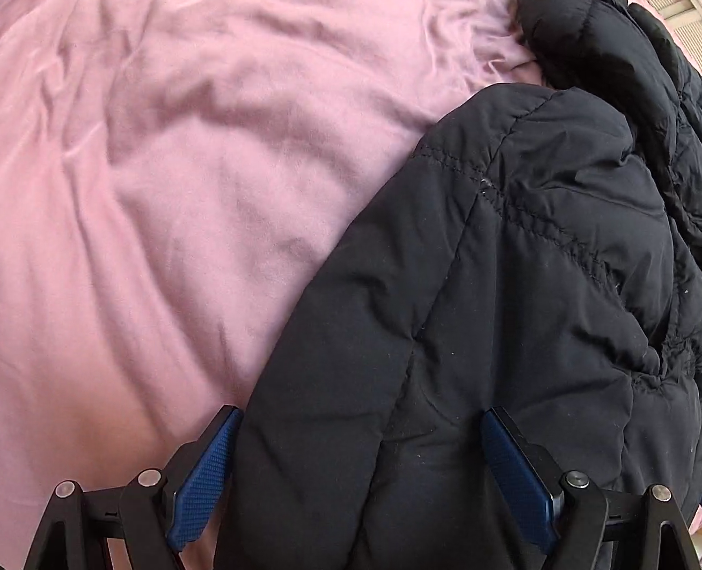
- Give me the range from the camera to point (327,408). (Unit: inches) Just the number.
= 3.6
- How far does point (382,431) lie from the point of view of this shot? (Unit: inches) Just the number.
= 3.7
- How far from the camera would you say point (229,255) is? (Unit: inches) Just the number.
= 4.5
- please estimate depth for point (409,311)
(Unit: inches) Just the number.
= 4.0
- What's the depth to point (613,441)? (Unit: inches) Just the number.
= 3.4
- Looking at this photo, what's the depth of point (490,233)? (Unit: inches) Just the number.
= 4.3
- Find the depth of point (429,250). (Unit: inches) Just the number.
= 4.1
